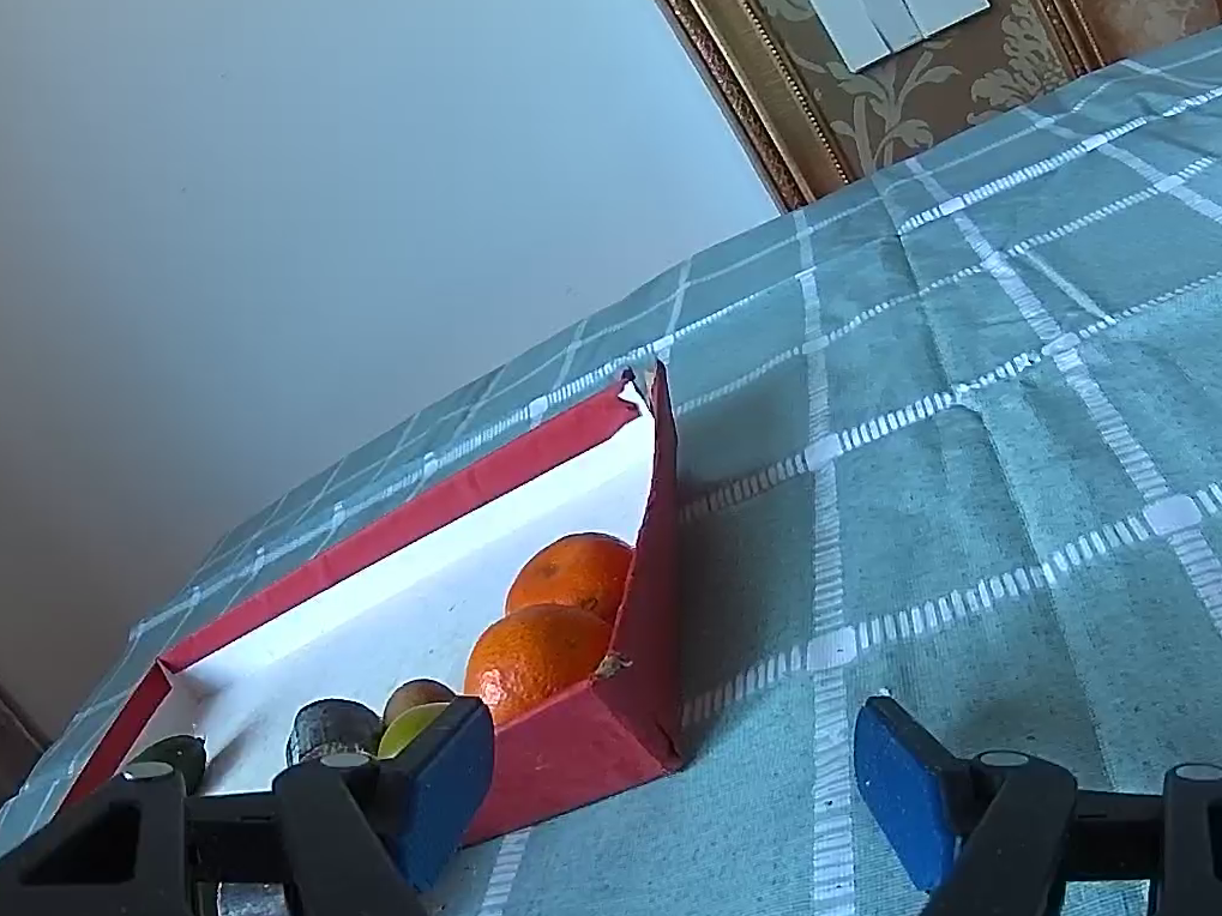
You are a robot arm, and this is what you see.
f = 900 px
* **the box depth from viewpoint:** 389 mm
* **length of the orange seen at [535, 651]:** 39 mm
